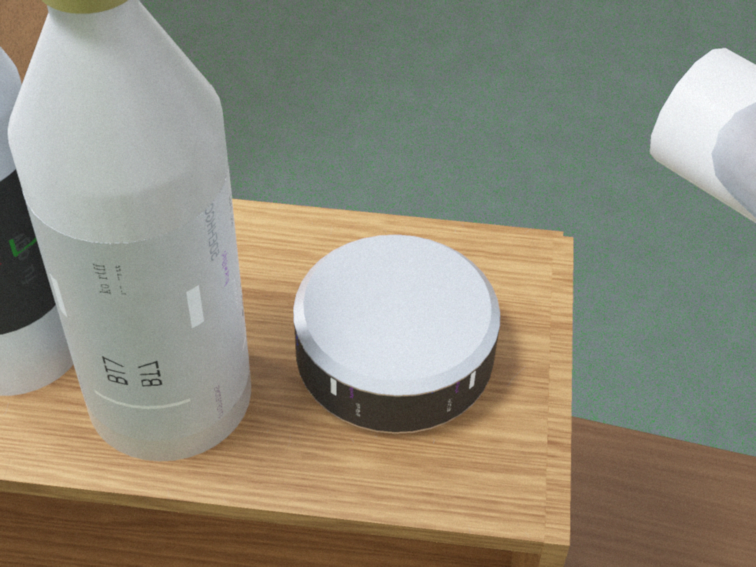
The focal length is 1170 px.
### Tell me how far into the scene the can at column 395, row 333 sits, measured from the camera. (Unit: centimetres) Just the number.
46.9

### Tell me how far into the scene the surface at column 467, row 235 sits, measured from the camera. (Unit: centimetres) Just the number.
55.3

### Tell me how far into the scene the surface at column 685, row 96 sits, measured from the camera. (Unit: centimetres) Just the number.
52.8

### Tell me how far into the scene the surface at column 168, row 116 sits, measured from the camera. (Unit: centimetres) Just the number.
35.5

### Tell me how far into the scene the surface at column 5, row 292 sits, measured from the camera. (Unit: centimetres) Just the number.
44.3

